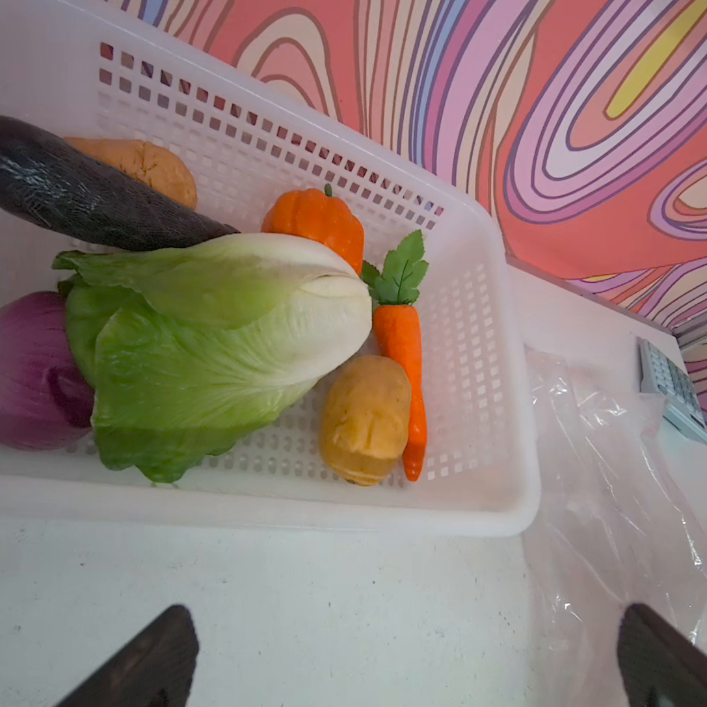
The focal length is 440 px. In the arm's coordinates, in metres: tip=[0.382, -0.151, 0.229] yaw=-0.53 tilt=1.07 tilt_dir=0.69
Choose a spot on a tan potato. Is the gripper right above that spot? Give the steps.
Tan potato: pixel (364, 429)
Going straight down, the gripper lands at: (202, 640)
Gap right in the image ≈ 0.066 m
Gap up in the image ≈ 0.114 m
Image right, in the arm's axes = (cos(yaw), sin(yaw)) = (cos(-0.53), sin(-0.53)) = (0.863, -0.506)
Image up, in the arm's axes = (-sin(yaw), cos(yaw)) = (0.506, 0.863)
Move = gap right × image right + gap up × image up = 0.066 × (0.863, -0.506) + 0.114 × (0.506, 0.863) = (0.115, 0.065) m
New position = tip + move = (0.382, -0.151) + (0.115, 0.065) = (0.497, -0.086) m
Distance to move = √(0.115² + 0.065²) = 0.132 m
Lined up (within 0.02 m)? 0.132 ≥ 0.02, so no
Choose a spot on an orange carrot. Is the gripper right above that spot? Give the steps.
Orange carrot: pixel (395, 283)
Going straight down, the gripper lands at: (202, 640)
Gap right in the image ≈ 0.096 m
Gap up in the image ≈ 0.254 m
Image right, in the arm's axes = (cos(yaw), sin(yaw)) = (cos(-0.53), sin(-0.53)) = (0.863, -0.506)
Image up, in the arm's axes = (-sin(yaw), cos(yaw)) = (0.506, 0.863)
Move = gap right × image right + gap up × image up = 0.096 × (0.863, -0.506) + 0.254 × (0.506, 0.863) = (0.211, 0.171) m
New position = tip + move = (0.382, -0.151) + (0.211, 0.171) = (0.593, 0.020) m
Distance to move = √(0.211² + 0.171²) = 0.272 m
Lined up (within 0.02 m)? 0.272 ≥ 0.02, so no
